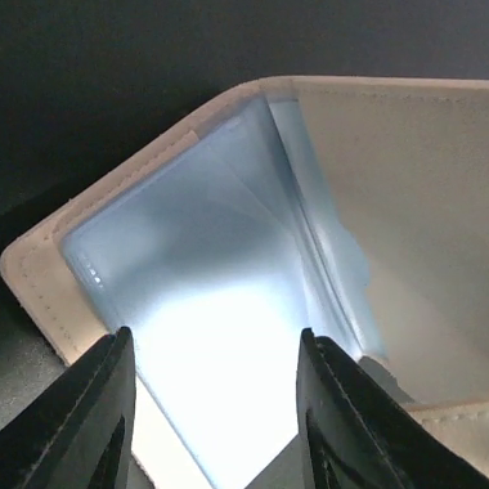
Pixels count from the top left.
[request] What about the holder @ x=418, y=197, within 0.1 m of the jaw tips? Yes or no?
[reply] Yes
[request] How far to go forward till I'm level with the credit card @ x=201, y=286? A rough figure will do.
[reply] 0.03 m
